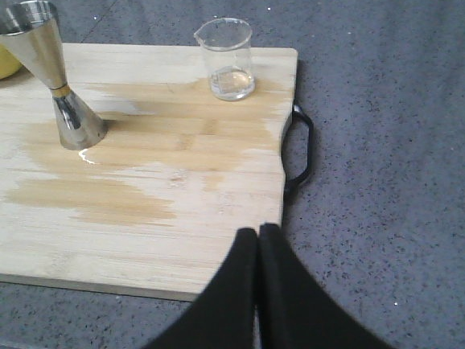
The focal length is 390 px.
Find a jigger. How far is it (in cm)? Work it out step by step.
Pixel: (29, 23)
Endpoints: (18, 3), (81, 148)
Size in the image = √((81 - 18)² + (148 - 3)²) = 158 px
Real size ≈ 12.1 cm
Distance = focal length · real size / size in the image = 390 · 12.1 / 158 = 29.9 cm
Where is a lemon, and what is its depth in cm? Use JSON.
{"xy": [10, 65], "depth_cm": 40.7}
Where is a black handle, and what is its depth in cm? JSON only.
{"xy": [292, 184], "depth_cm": 30.9}
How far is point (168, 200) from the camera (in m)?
0.300
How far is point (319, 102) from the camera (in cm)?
39.2
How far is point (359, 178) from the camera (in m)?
0.323
